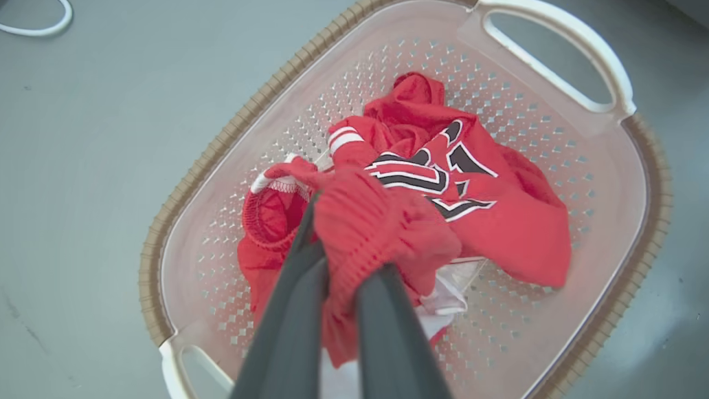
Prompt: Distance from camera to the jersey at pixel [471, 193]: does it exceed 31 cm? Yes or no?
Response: No

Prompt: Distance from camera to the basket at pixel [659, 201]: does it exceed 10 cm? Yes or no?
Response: Yes

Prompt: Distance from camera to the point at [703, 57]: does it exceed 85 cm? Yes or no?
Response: No

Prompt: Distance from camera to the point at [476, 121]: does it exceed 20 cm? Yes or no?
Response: Yes

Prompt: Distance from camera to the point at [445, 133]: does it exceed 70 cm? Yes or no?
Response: No

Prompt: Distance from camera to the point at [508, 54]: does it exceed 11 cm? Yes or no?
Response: Yes

